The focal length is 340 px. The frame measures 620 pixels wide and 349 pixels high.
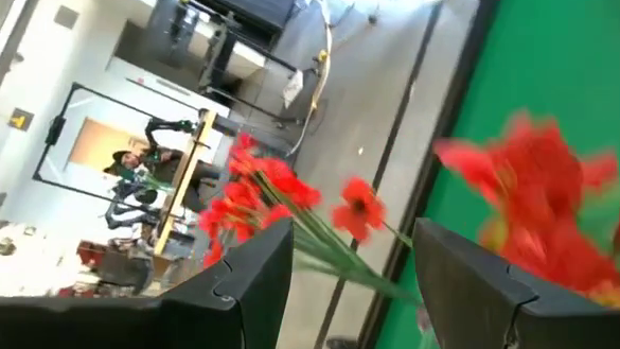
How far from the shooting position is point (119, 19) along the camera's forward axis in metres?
3.832

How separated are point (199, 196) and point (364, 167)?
1.600 m

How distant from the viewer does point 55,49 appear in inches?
144.52

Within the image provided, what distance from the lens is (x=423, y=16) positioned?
2.359 meters

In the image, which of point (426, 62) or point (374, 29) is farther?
point (374, 29)

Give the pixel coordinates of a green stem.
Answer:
(335, 254)

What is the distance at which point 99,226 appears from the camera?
145.61 inches

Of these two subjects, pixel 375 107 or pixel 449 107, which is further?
pixel 375 107

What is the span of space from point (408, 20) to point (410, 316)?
2.521 meters

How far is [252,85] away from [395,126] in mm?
2991

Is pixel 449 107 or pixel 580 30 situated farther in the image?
pixel 449 107

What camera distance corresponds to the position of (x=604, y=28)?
35.3cm

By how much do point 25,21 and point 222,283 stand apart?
4.802m

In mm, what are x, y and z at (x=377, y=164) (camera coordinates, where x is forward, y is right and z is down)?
(2212, 438, -61)

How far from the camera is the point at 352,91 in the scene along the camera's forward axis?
286.3 cm

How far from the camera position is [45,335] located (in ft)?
0.117

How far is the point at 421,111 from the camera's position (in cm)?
203.3

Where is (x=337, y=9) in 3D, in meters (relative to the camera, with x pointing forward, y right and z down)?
(3.798, 0.306, -1.829)
